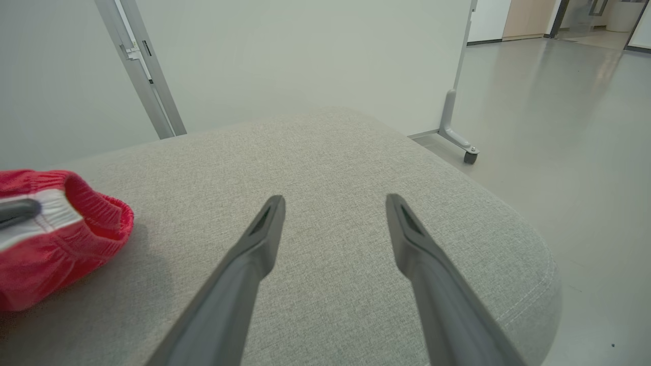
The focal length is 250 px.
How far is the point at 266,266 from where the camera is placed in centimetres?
8.4

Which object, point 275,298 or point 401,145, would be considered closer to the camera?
point 275,298

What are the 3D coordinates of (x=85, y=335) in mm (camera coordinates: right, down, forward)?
(-175, 113, 172)

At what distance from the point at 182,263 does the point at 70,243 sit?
79mm

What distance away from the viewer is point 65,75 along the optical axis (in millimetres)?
556

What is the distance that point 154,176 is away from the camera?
1.063 feet

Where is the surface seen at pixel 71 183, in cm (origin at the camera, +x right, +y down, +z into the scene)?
(-19.9, 0.1, 18.9)

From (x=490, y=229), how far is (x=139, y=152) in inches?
19.53

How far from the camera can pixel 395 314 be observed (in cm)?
18.9

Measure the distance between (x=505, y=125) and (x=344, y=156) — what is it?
1294 mm

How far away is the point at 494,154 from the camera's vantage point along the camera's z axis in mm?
1048

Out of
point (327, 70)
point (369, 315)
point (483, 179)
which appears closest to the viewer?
point (369, 315)

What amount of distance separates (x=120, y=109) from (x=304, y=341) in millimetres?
759

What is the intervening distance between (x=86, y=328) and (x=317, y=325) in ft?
0.566

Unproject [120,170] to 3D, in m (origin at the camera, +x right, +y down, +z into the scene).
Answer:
(-0.288, -0.017, 0.344)

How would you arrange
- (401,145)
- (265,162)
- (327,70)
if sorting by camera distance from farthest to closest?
(327,70) > (401,145) > (265,162)

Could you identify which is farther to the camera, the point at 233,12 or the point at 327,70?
the point at 327,70

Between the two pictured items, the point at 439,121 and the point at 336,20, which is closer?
the point at 336,20

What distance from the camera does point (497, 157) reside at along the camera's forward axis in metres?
1.027

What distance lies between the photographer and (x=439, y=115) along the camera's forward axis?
1049 millimetres

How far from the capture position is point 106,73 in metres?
0.585

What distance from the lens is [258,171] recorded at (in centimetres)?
32.4

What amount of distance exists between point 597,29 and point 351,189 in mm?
4832
